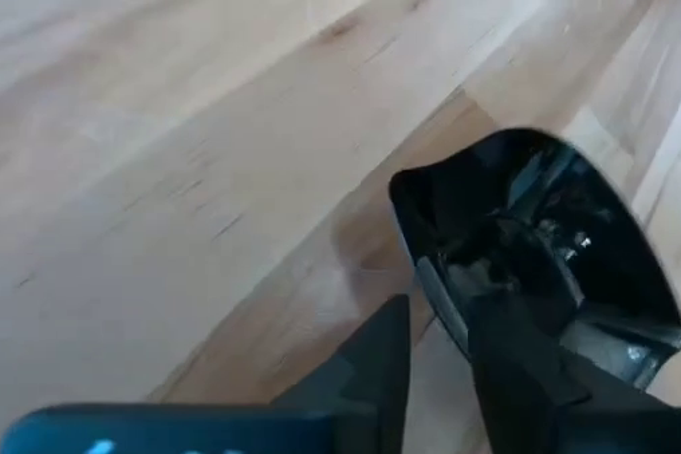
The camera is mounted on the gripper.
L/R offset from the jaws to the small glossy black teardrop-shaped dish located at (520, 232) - 0.9 inches to the right
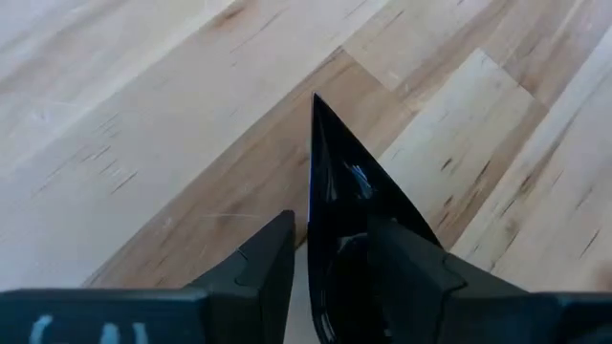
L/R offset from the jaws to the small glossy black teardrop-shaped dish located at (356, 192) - 0.3 inches to the right
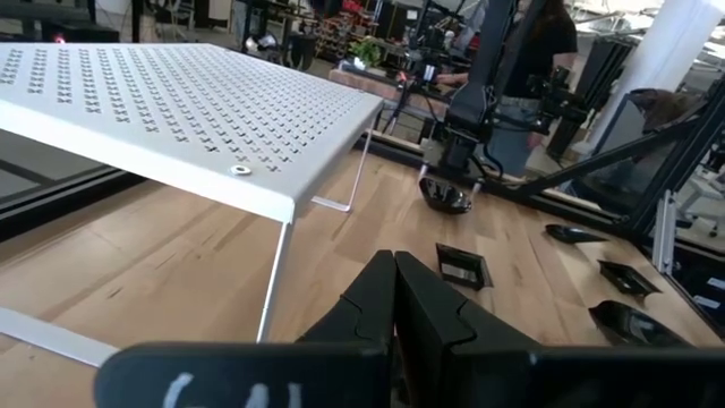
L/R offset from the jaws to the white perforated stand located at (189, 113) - 4.5 inches to the left
